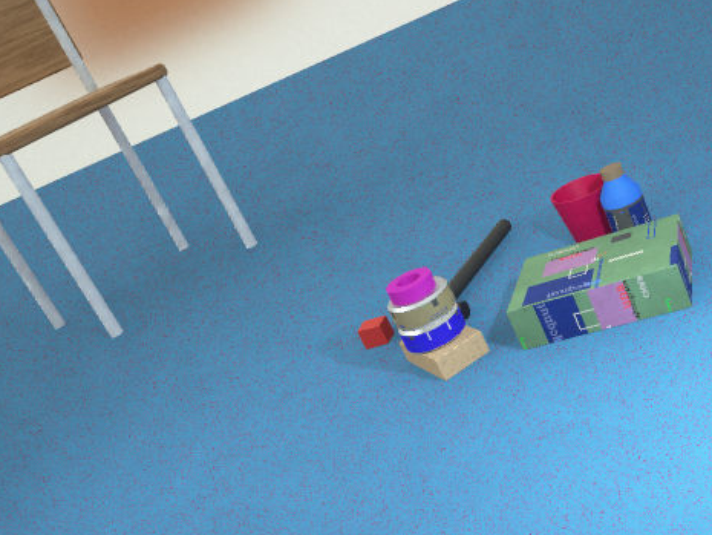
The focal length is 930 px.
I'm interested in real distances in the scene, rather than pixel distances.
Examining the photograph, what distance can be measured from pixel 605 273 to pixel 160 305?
128.2cm

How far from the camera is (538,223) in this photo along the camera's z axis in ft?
4.989

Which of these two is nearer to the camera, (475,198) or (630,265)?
(630,265)

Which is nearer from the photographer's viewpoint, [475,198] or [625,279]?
[625,279]

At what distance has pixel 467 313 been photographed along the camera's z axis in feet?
4.283

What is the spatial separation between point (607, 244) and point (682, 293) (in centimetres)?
15.1

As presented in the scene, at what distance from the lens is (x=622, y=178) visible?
3.990 ft

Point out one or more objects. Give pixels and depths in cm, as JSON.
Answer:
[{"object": "box", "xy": [604, 282], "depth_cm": 107.0}, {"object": "can", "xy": [424, 308], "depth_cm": 115.6}, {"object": "cup", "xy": [582, 210], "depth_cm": 128.1}]

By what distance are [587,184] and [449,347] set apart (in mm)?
363

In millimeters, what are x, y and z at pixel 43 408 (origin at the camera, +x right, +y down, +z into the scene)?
(-588, 268, 1832)

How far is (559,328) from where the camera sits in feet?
3.640

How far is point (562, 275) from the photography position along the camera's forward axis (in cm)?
114.3

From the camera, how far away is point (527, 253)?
4.662ft

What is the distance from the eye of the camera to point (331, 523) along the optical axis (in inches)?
39.01

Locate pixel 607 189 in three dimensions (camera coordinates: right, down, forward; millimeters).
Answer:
(338, -106, 1223)

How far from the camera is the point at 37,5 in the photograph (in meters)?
2.368

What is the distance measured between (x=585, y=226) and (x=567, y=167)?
1.457ft
